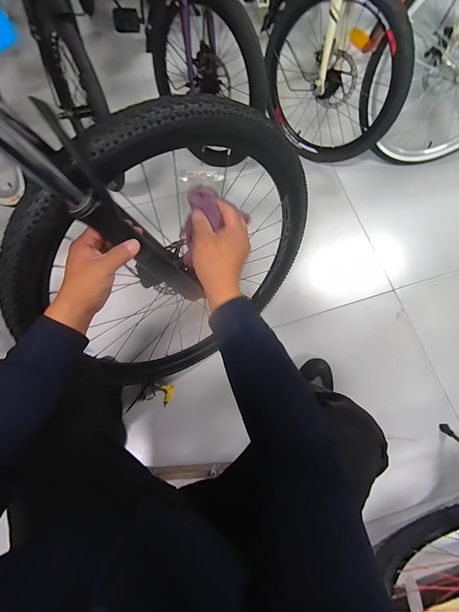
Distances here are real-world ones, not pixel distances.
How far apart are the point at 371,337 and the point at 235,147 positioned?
74.6 cm

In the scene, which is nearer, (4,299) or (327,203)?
(4,299)

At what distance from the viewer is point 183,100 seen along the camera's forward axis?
1.311 ft

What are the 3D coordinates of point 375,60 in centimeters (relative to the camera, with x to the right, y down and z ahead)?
(41.9, -70.5, 82.9)

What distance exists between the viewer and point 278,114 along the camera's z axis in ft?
3.488

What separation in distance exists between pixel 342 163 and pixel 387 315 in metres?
0.646

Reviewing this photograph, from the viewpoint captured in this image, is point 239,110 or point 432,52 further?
point 432,52

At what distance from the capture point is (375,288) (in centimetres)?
99.3

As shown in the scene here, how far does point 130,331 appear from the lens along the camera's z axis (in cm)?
67.4

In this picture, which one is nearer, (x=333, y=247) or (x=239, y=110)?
(x=239, y=110)

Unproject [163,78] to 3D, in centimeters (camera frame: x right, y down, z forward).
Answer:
(-23.3, -79.7, 101.2)

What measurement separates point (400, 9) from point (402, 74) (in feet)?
0.447

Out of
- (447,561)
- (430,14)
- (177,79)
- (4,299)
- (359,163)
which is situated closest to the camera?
(4,299)

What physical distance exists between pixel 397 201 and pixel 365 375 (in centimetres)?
73.1

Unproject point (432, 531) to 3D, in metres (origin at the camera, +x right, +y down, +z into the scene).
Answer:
(0.519, 0.575, 0.739)

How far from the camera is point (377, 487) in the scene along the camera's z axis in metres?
0.842

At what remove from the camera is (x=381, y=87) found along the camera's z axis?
88.5cm

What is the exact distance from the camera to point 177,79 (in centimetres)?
101.8

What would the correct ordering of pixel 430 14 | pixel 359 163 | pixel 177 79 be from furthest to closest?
pixel 359 163 > pixel 177 79 > pixel 430 14

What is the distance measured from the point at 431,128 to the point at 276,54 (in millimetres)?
593

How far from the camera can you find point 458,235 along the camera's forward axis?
108.8 cm

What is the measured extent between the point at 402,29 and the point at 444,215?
2.123 feet

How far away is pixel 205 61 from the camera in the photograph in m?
0.910
